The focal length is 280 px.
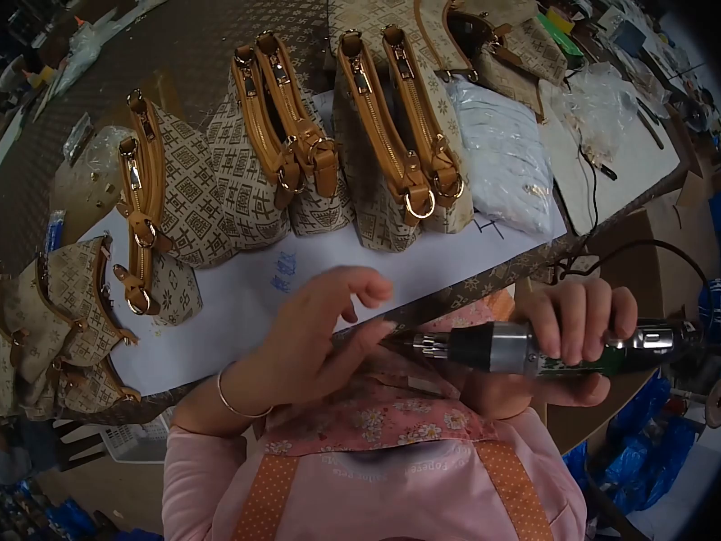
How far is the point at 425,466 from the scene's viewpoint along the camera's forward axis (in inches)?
7.46

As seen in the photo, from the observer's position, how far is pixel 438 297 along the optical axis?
1.139 feet

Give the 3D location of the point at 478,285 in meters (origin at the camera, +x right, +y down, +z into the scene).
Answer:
(0.160, 0.019, 0.350)

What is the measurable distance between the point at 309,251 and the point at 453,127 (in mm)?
242

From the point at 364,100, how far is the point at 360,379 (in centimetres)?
34.8

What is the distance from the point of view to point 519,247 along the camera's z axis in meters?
0.35

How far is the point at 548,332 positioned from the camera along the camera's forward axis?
0.424ft

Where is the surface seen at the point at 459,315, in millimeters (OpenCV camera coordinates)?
(185, 83, 488)

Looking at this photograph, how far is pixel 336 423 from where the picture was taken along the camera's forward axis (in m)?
0.23

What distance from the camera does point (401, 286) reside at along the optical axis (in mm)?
346

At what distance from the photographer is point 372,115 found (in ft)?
0.78

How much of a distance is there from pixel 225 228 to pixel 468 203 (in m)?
0.29

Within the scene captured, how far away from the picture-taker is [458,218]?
31.3 centimetres

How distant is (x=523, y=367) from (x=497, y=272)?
231 millimetres

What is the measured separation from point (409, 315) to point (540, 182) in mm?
272

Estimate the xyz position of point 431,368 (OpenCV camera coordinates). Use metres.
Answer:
(0.118, 0.159, 0.428)

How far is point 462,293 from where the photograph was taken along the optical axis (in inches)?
13.78

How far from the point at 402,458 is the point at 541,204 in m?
0.35
